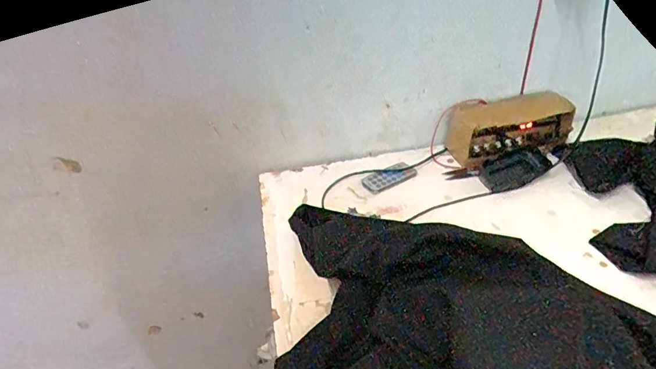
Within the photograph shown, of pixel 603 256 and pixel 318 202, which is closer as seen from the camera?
pixel 603 256

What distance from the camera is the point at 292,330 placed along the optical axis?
460 mm

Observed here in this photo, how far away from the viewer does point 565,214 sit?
55.1cm

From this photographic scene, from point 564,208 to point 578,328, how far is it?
0.241 m

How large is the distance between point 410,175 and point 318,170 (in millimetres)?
142

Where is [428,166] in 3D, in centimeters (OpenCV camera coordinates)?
(15.4, -2.7, 64.7)

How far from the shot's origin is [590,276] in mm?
473

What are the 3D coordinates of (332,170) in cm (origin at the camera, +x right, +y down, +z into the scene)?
(0.8, -2.1, 65.5)

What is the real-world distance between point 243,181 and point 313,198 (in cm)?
14.0

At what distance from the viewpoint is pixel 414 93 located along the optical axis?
25.65 inches

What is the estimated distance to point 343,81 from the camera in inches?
23.21

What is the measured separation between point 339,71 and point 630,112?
517 millimetres

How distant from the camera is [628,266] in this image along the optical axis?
476 millimetres

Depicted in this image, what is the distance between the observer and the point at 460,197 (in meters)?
0.594

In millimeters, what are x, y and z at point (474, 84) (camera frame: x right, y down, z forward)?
(226, -154, 650)

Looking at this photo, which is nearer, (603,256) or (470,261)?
(470,261)

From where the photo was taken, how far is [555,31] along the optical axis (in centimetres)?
62.3

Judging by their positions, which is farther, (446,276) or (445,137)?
(445,137)

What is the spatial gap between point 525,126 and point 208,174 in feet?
1.619

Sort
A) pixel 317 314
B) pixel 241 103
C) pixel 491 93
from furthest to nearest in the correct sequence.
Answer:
pixel 491 93 → pixel 241 103 → pixel 317 314

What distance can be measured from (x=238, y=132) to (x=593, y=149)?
19.73 inches

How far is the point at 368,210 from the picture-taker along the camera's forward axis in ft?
1.938

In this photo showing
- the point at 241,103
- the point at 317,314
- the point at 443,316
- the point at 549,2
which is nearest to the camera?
the point at 443,316
